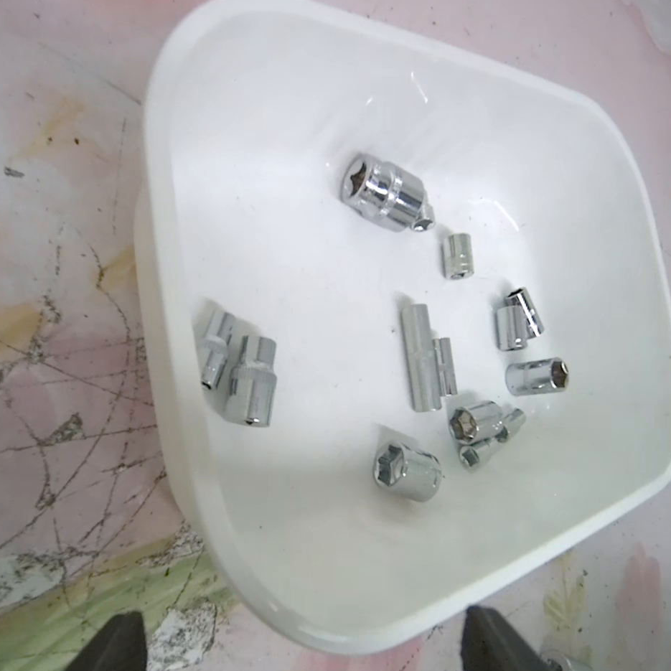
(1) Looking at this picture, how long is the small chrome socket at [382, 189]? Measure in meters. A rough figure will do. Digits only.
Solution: 0.05
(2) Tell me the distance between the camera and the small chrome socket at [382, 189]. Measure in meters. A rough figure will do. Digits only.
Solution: 0.21
